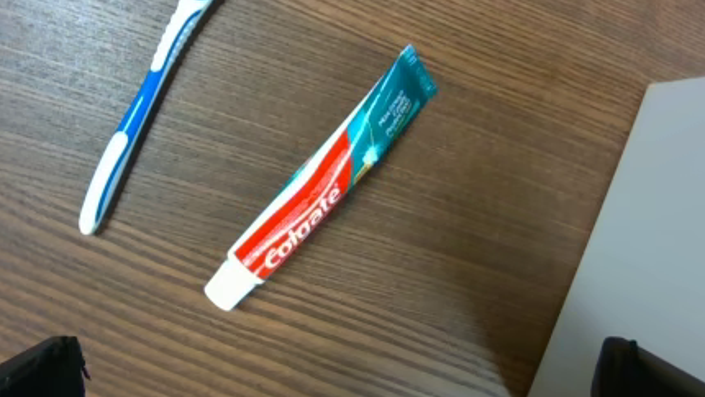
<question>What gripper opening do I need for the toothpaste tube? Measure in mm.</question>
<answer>22mm.</answer>
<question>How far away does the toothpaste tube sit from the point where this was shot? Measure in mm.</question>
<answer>235mm.</answer>
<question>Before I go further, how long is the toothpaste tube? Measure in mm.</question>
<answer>143mm.</answer>
